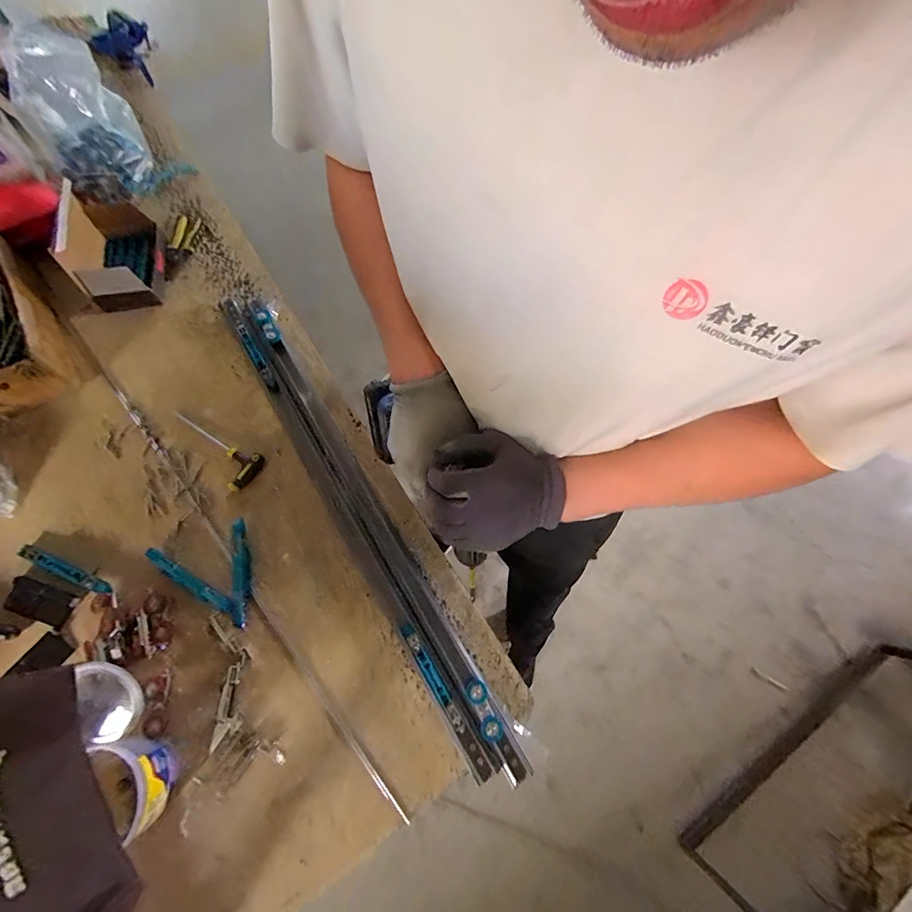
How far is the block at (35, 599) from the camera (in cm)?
65.2
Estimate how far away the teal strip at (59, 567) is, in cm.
64.7
